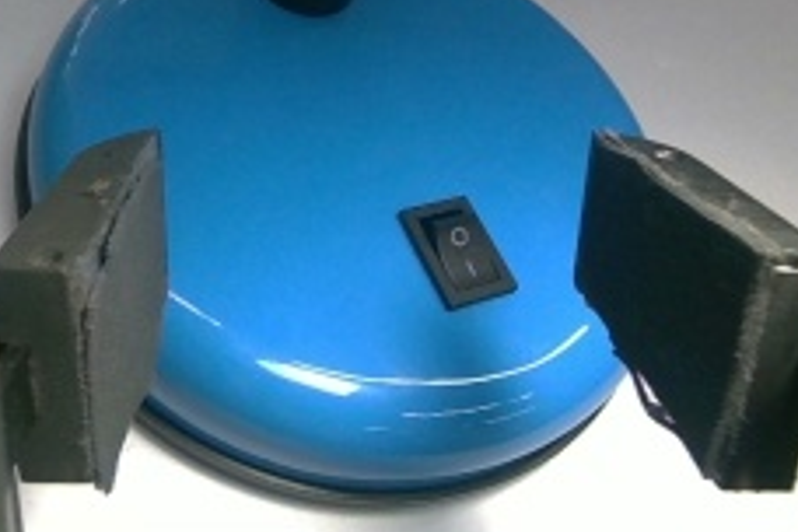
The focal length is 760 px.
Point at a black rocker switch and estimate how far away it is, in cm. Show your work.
Position in the image: (460, 253)
Opposite edges: (434, 204), (481, 298)
Size in the image = sqrt((481 - 434)^2 + (298 - 204)^2) = 105 px
Real size: about 2.0 cm
Distance from the camera = focal length * real size / size in the image = 760 * 2.0 / 105 = 14.5 cm
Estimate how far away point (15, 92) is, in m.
0.173
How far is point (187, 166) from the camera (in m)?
0.142
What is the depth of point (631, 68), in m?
0.226
